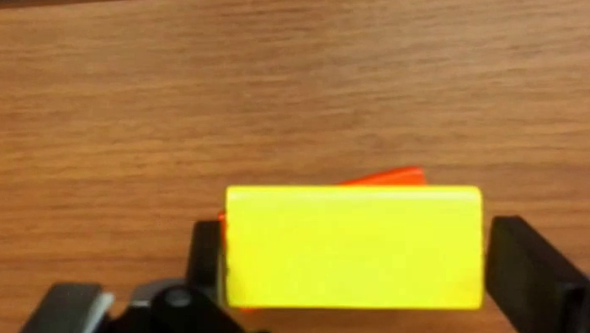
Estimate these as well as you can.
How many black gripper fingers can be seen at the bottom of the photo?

Two fingers

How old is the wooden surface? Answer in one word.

Unknown

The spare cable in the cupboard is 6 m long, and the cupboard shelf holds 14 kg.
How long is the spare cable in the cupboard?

The spare cable is 6 m long.

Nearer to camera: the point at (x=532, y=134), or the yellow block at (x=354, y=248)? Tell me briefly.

The yellow block at (x=354, y=248).

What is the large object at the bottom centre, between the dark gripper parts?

A yellow block

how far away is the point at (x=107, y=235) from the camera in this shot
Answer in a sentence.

It's about 20.8 cm away.

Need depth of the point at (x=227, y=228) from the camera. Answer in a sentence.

The point at (x=227, y=228) sits about 16.4 cm away.

